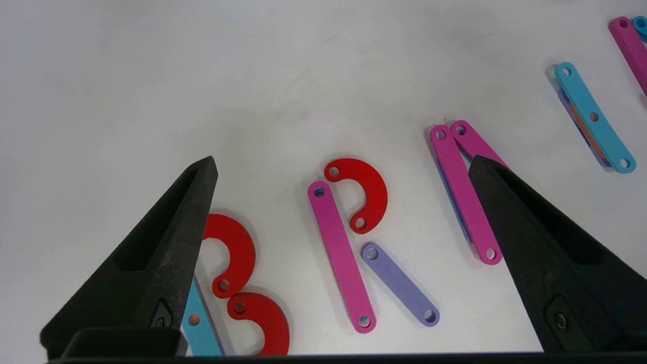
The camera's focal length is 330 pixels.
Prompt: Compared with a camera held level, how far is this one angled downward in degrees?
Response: About 80°

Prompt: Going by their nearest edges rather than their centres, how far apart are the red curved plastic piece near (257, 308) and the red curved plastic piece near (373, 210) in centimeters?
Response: About 8.8 cm

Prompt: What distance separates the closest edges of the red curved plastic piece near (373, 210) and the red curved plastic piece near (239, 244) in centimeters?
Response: About 8.1 cm

